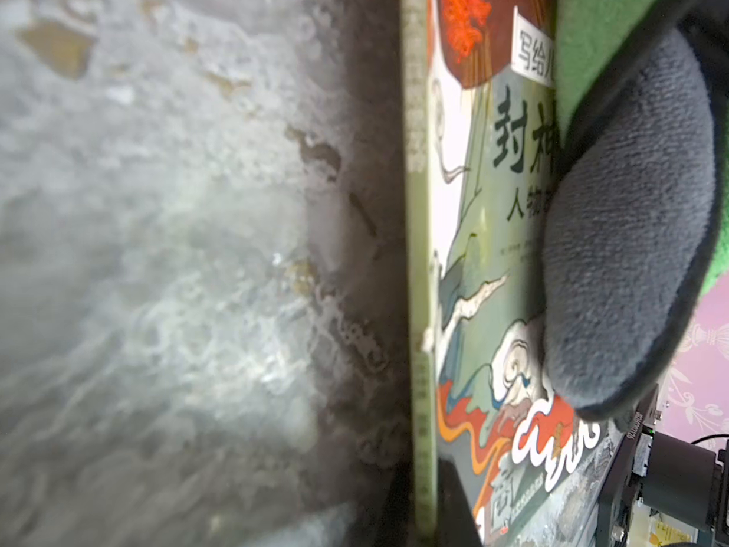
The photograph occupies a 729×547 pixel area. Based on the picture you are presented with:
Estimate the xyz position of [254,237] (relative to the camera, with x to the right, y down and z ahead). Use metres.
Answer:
(-0.016, -0.005, 0.064)

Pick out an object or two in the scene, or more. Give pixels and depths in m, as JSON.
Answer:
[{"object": "book", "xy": [478, 251], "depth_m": 0.098}]

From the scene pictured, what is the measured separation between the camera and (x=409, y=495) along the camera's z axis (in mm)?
82

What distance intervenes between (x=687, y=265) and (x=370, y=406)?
92mm

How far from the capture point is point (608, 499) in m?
0.284

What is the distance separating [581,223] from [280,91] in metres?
0.089

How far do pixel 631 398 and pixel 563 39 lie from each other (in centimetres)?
10.1

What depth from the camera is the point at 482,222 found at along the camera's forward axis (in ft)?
0.318

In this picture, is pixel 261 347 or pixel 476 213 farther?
pixel 476 213

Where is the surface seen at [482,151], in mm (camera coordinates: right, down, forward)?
(29, -28, 92)

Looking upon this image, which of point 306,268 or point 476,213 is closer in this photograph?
point 306,268

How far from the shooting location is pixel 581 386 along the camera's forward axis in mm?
116

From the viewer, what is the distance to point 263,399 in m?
0.070

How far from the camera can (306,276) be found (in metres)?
0.071

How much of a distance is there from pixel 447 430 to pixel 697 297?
7.9 cm

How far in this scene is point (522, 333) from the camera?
126mm

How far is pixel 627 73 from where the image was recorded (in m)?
0.090
